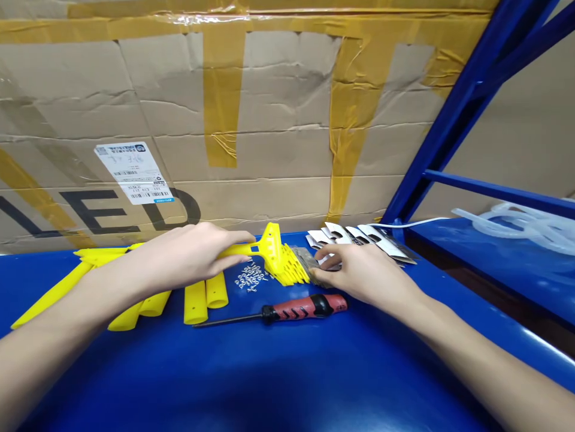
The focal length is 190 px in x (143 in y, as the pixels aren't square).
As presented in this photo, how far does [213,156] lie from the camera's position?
277 mm

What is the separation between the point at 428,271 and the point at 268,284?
27.2 cm

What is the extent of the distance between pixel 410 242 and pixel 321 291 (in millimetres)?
301

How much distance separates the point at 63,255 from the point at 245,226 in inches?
14.29

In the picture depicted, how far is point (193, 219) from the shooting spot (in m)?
0.353

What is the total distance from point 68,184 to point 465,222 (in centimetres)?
83.9

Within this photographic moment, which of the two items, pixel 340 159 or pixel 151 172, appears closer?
pixel 151 172

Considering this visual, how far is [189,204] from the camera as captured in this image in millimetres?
328

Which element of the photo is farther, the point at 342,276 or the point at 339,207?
the point at 339,207

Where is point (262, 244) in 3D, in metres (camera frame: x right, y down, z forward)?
(-0.036, 0.054, 0.268)

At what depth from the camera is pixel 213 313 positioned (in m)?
0.234

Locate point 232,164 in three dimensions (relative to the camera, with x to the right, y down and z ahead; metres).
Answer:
(-0.089, -0.110, 0.295)

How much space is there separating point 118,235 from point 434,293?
57.8 cm

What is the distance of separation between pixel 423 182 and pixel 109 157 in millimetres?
537

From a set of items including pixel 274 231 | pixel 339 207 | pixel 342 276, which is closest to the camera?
pixel 342 276

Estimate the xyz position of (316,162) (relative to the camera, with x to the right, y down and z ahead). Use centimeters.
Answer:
(4.6, -12.1, 33.8)

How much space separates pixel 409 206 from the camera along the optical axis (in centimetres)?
45.4

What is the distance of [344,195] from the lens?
0.409m

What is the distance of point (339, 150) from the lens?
13.09 inches

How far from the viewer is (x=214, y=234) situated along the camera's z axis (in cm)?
18.1

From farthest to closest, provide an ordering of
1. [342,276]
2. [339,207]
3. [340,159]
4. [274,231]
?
1. [339,207]
2. [340,159]
3. [274,231]
4. [342,276]

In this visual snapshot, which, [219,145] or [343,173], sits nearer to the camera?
[219,145]

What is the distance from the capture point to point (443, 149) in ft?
1.210
